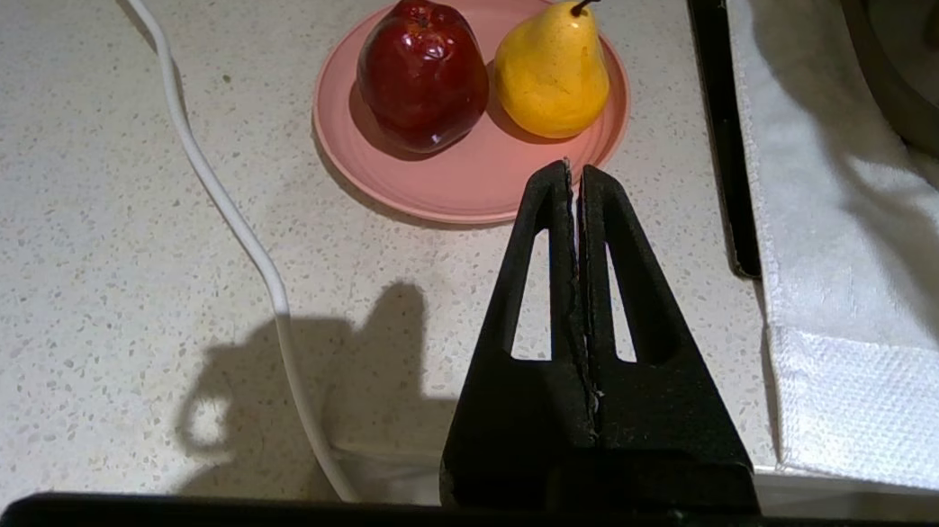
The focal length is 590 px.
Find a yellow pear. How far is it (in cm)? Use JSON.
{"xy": [550, 71], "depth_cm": 31.5}
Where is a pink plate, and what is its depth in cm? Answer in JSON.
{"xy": [458, 186], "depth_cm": 33.2}
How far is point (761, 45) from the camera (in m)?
0.39
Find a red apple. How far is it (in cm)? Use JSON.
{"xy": [422, 78], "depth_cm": 28.8}
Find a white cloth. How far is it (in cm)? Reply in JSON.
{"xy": [923, 260], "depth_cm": 31.4}
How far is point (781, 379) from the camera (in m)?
0.28
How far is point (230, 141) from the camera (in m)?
0.35
